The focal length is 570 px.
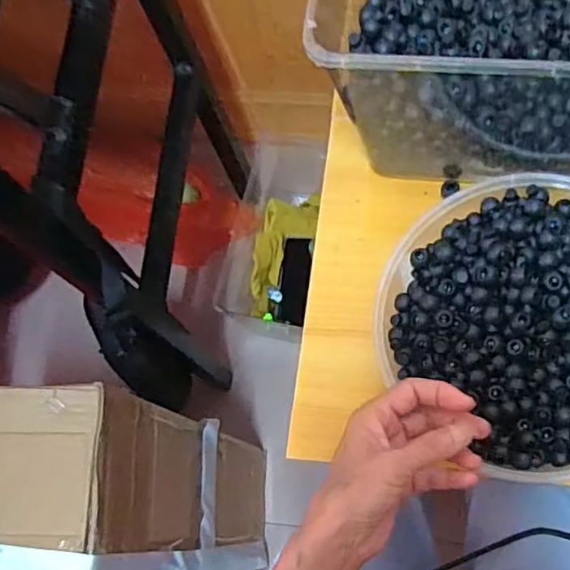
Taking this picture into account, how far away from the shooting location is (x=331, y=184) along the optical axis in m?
0.52

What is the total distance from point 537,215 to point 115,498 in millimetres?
423

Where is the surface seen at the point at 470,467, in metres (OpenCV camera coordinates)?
(0.113, 0.111, 0.318)

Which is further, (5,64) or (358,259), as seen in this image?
(5,64)

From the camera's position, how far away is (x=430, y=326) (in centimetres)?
41.9

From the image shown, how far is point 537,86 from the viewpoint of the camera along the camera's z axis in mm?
443

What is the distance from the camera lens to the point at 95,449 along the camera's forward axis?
0.50 metres

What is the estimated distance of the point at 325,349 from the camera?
1.536ft

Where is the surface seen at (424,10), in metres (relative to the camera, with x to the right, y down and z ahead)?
(0.114, -0.201, 0.498)

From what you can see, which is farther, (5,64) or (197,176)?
(197,176)

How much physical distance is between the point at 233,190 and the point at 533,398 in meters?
0.81

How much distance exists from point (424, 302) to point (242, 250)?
0.63 metres

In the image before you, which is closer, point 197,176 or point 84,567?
point 84,567

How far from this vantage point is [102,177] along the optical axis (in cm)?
116.5

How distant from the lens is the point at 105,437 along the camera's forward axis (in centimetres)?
50.9

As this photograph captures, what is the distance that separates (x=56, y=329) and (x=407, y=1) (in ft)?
2.72

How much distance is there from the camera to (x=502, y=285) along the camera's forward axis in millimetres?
404

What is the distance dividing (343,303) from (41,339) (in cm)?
78.2

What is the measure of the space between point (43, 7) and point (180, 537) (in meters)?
0.51

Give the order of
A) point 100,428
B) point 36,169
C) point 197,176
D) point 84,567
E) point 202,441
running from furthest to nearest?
point 197,176
point 202,441
point 36,169
point 100,428
point 84,567

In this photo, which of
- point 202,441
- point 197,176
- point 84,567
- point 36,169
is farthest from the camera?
point 197,176

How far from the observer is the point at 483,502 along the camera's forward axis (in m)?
0.46

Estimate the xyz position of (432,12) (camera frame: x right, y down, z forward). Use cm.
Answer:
(12.1, -20.0, 49.6)
